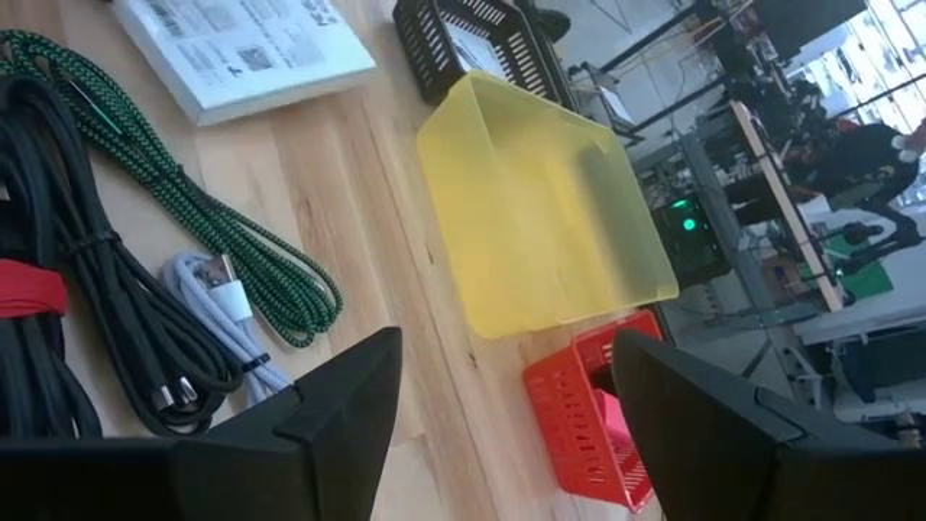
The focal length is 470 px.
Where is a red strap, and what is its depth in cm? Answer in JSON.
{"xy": [34, 294], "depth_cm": 14.4}
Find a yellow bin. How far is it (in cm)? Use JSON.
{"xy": [547, 229], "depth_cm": 45.9}
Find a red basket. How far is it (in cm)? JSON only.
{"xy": [599, 469], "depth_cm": 30.1}
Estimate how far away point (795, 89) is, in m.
2.643
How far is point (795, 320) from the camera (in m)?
2.626
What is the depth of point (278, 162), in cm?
26.2
